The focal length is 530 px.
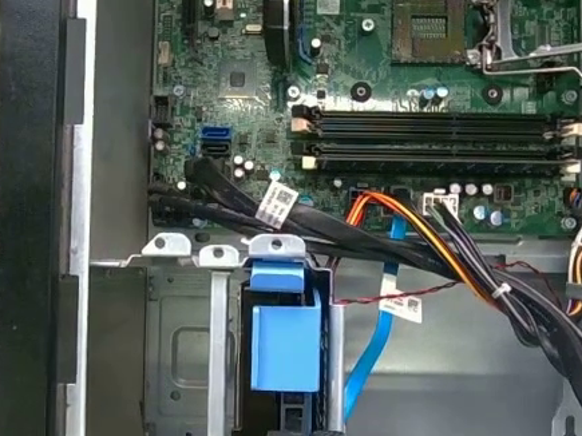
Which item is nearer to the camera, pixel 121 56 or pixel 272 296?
pixel 272 296

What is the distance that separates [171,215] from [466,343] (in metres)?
0.191

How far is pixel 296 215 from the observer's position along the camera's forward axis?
0.795 ft

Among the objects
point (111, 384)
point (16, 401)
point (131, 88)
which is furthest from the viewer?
point (131, 88)

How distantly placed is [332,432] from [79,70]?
133mm

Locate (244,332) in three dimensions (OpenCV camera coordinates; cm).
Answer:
(-1.5, 3.7, 16.7)

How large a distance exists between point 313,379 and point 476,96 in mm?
222

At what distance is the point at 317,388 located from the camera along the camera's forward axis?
0.517 ft

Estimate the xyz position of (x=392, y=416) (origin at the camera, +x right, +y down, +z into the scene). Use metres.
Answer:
(0.061, 0.120, 0.316)

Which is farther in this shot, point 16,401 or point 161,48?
point 161,48

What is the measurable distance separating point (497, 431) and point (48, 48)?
0.310 m

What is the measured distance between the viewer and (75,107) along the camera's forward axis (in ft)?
0.515

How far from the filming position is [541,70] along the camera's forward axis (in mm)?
304

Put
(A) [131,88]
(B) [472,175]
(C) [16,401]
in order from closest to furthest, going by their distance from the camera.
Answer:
(C) [16,401]
(A) [131,88]
(B) [472,175]

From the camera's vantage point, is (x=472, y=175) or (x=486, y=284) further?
(x=472, y=175)

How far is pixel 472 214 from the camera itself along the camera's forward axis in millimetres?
308

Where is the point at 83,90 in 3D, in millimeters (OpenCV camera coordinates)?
(-62, -38, 158)

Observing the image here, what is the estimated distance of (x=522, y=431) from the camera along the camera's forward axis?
317 mm

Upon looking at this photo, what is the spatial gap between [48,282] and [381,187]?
20.1cm

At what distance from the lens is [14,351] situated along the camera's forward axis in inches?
5.74

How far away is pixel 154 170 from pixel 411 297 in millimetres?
160

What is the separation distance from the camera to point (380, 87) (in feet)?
1.039

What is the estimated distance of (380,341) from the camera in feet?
0.827
